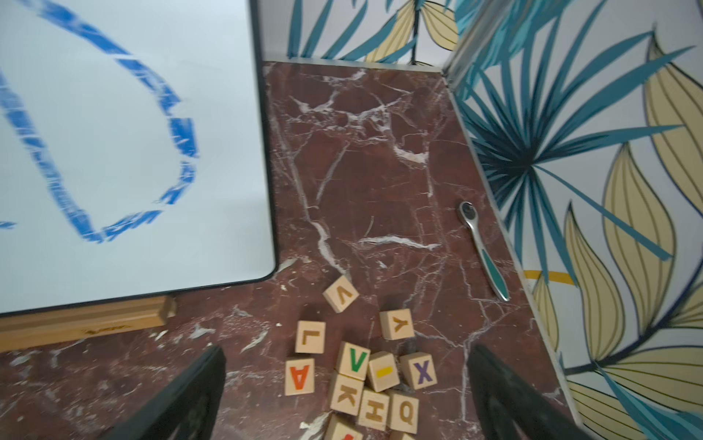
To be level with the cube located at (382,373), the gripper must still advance 0.111 m.
